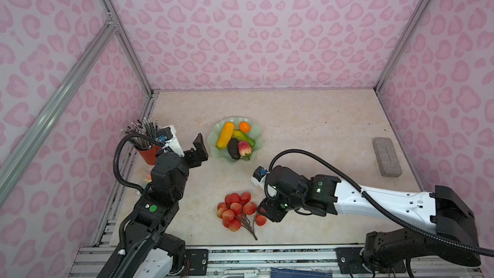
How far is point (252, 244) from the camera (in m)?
0.785
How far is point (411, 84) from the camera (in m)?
1.035
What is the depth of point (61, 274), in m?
0.707
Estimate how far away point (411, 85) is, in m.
1.034
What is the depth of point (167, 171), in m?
0.526
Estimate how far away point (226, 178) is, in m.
0.933
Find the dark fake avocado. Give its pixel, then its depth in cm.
(233, 144), 98.5 cm
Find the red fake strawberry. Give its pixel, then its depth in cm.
(244, 148), 93.7 cm
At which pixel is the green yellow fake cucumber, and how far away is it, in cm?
(240, 136), 100.1 cm
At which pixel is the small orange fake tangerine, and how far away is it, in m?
(244, 126), 1.014 m
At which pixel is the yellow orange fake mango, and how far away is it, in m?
(228, 131), 0.997 m
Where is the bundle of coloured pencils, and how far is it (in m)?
(147, 126), 0.924 m
